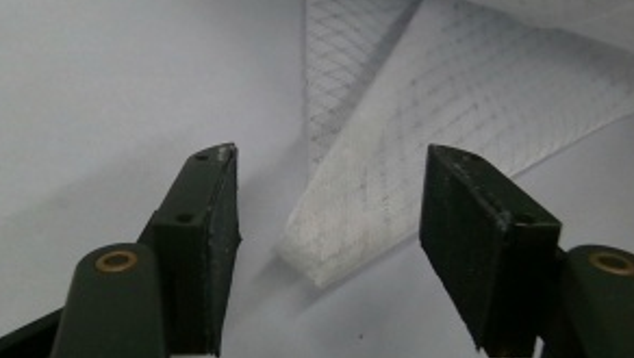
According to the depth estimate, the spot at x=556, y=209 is 156 mm from the camera.
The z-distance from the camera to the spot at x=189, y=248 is 73 mm.
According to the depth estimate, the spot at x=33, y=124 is 113 mm from the camera.
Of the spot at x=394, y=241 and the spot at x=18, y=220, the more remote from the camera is the spot at x=394, y=241.
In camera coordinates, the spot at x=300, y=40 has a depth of 147 mm.
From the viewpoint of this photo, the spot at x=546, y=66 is 179 mm away.
